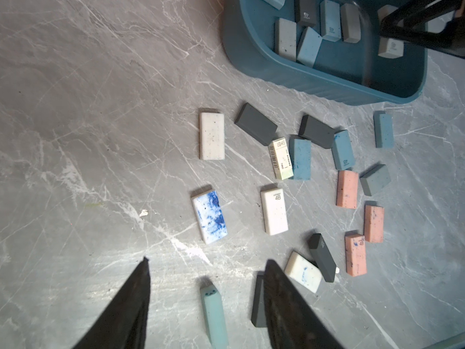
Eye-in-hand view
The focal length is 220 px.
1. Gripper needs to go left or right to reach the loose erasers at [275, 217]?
right
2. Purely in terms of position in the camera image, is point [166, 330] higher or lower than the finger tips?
lower
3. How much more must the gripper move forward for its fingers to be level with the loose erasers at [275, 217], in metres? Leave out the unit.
0.121
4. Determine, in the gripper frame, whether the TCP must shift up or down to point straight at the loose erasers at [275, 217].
down
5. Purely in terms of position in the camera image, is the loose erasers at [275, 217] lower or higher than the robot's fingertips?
higher
